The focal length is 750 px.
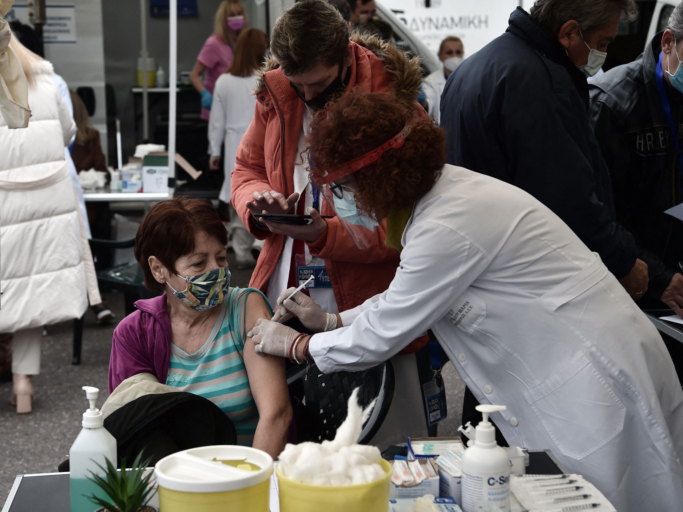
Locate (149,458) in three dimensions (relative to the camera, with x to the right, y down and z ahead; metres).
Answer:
(-0.31, 0.33, 1.20)

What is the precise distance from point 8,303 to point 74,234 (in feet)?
1.64

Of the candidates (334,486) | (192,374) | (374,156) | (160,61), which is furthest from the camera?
(160,61)

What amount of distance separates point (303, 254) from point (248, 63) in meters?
4.06

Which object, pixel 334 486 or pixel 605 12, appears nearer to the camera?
pixel 334 486

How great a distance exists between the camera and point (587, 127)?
6.96 ft

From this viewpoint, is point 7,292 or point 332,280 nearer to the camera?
point 332,280

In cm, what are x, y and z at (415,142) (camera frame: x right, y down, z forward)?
(16, -24, 158)

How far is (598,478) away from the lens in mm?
1615

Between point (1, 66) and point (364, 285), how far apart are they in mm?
1382

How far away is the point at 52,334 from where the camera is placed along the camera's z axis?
522cm

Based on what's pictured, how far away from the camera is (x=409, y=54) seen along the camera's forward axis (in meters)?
2.64

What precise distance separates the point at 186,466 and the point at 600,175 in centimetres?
154

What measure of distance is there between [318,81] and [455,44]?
16.9 feet

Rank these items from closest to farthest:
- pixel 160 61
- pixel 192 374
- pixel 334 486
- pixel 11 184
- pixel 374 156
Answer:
pixel 334 486 → pixel 374 156 → pixel 192 374 → pixel 11 184 → pixel 160 61

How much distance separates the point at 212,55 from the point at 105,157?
135cm

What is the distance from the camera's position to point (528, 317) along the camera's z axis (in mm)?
1604

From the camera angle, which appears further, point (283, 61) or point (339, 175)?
point (283, 61)

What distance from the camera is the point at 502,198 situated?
1618 mm

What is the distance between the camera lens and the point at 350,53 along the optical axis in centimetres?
217

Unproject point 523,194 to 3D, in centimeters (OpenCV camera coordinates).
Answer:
(40, -14, 167)

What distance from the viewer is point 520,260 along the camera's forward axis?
5.22 ft

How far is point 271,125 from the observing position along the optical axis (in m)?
2.30
